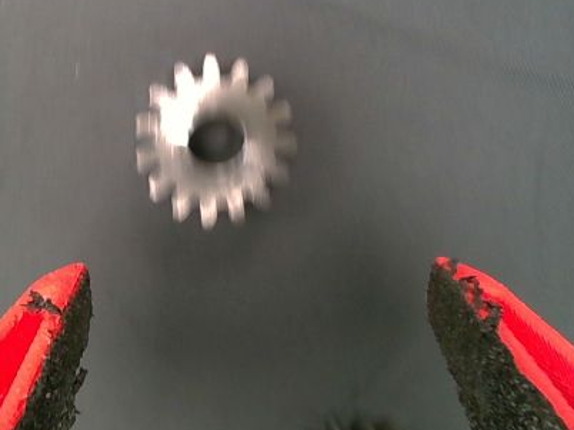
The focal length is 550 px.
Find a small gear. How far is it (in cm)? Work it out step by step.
Location: (216, 139)
Endpoints: (137, 152), (289, 128)
Apparent size = sqrt((289 - 137)**2 + (152 - 128)**2) = 154 px
Physical size ~ 4.9 cm
Depth = focal length * physical size / apparent size = 550 * 4.9 / 154 = 17.5 cm
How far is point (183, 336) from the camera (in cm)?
18.1
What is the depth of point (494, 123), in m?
0.19
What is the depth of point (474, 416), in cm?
7.9
